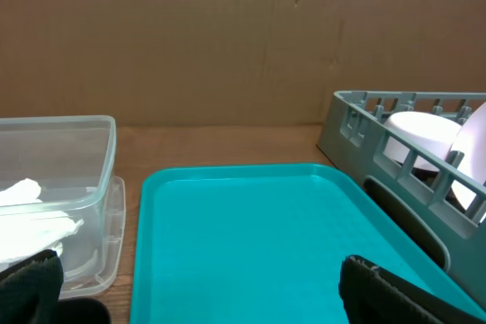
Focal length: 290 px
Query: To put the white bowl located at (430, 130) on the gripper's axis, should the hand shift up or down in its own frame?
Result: It's down.
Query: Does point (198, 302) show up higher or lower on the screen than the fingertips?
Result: In the picture, point (198, 302) appears lower than the fingertips.
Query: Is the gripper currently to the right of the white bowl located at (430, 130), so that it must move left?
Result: Nope.
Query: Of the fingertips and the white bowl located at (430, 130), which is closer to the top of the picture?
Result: The white bowl located at (430, 130) is closer to the top edge than the fingertips.
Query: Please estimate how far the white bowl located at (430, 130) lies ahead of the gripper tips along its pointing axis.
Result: Close to 12.0 in.
